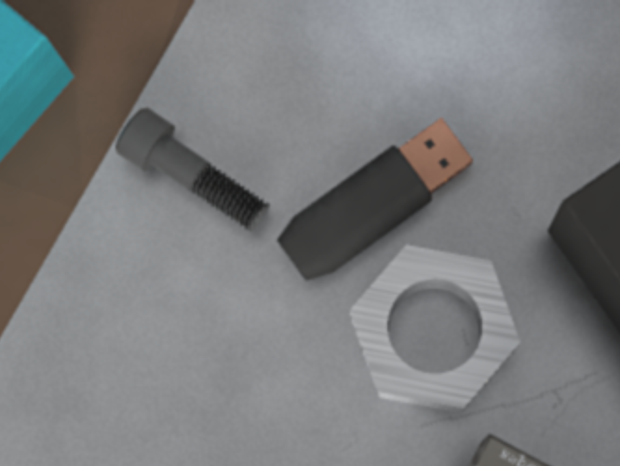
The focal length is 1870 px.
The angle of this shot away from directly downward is 9 degrees.
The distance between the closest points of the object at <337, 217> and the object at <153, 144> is 0.2 inches.
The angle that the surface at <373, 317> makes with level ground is 0 degrees.
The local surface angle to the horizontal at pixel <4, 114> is 90 degrees.
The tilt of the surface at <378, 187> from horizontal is 1 degree.
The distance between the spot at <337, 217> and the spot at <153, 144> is 1.7 inches.
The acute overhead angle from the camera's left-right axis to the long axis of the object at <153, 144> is 35 degrees.
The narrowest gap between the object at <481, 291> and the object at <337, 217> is 0.2 inches.
